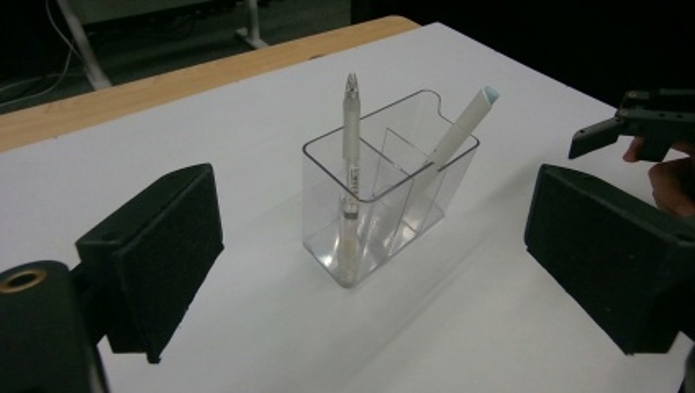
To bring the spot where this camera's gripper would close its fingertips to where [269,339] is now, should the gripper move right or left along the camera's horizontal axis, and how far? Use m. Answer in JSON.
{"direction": "left", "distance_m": 0.063}

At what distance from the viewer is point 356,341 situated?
9.75 inches

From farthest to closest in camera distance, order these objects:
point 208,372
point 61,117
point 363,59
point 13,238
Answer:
point 363,59
point 61,117
point 13,238
point 208,372

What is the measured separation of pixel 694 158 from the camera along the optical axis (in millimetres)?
304

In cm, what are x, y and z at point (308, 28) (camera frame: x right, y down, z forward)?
(-23.1, -101.3, 213.5)

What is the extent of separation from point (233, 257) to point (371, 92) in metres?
0.289

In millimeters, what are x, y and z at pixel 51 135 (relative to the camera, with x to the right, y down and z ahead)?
(-321, -67, 382)

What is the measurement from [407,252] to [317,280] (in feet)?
0.264

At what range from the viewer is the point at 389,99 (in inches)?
18.19

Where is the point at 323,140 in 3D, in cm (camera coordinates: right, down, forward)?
(-1.6, -3.7, 23.5)

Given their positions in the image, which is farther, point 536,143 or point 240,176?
point 536,143

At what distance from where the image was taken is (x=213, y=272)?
272 millimetres

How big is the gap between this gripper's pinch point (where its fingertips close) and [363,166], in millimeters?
145

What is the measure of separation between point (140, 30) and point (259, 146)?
80.15 inches

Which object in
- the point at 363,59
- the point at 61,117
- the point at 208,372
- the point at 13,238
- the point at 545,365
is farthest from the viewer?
the point at 363,59

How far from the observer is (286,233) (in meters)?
0.304

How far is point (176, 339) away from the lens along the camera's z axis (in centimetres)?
23.7

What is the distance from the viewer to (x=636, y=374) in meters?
0.249

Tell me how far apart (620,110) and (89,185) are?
0.454 metres

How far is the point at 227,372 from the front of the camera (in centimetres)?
22.7

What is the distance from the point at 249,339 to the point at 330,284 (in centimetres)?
7.0

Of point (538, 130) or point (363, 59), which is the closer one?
point (538, 130)

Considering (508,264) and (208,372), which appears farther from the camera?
(508,264)

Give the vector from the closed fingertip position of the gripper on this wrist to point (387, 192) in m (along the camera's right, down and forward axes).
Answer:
(0.013, -0.004, 0.095)

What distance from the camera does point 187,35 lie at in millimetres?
1934

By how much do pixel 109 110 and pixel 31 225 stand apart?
0.186 metres

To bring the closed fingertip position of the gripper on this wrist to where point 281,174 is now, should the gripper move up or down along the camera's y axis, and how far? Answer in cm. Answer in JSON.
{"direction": "up", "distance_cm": 2.4}
